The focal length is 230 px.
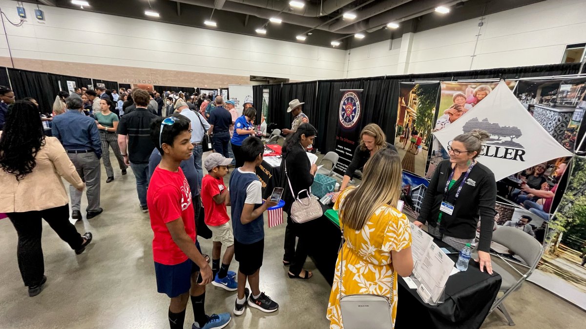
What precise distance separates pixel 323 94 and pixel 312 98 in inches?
25.1

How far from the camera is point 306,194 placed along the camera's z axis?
6.88ft

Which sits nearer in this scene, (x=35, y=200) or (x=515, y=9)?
(x=35, y=200)

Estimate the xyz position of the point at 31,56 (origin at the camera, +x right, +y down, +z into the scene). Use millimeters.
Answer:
(-11350, -4697, 9781)

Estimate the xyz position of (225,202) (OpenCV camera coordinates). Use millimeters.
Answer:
(-621, 345, 2074)

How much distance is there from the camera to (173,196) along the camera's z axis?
1172 mm

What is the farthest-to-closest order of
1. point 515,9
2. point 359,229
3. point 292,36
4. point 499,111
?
point 292,36 → point 515,9 → point 499,111 → point 359,229

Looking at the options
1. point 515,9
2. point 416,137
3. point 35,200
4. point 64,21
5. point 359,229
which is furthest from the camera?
point 64,21

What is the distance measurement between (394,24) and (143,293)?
39.2ft

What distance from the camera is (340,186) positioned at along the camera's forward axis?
9.87 feet

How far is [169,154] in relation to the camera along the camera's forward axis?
1234mm

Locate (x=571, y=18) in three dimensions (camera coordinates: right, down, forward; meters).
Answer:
(7.46, -3.91, 6.04)

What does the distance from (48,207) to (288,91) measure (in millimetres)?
8248

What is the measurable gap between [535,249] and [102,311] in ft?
12.3

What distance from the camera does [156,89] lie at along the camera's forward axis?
12.0m

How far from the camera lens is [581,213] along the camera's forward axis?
2369 mm

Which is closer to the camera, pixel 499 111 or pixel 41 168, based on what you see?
pixel 41 168

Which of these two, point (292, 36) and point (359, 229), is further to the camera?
point (292, 36)

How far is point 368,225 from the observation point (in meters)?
1.13

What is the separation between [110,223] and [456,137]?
4.36 meters

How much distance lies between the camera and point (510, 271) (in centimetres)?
287

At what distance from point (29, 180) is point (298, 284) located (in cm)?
261

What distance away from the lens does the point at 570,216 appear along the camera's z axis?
95.9 inches
